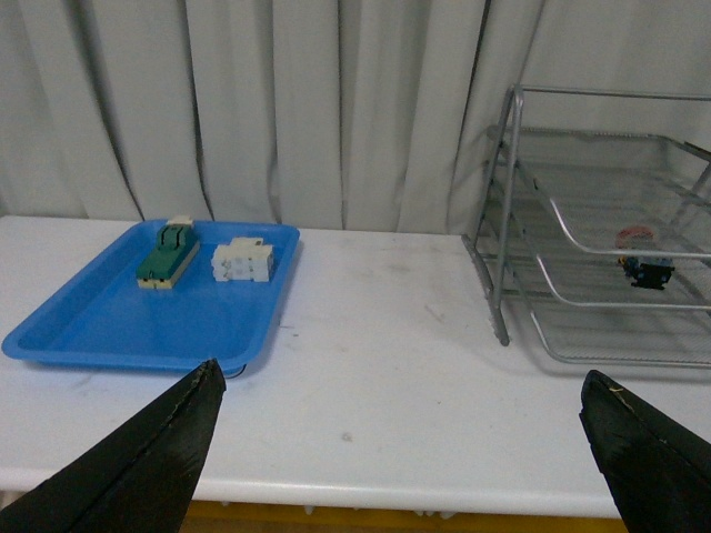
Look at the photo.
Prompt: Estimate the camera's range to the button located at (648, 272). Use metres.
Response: Around 0.545 m.

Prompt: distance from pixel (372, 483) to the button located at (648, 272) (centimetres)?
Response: Around 43.2 cm.

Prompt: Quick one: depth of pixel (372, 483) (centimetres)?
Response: Around 35.8 cm.

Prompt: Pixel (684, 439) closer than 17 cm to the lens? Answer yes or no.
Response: Yes.

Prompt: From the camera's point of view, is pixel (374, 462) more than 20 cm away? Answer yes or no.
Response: Yes.

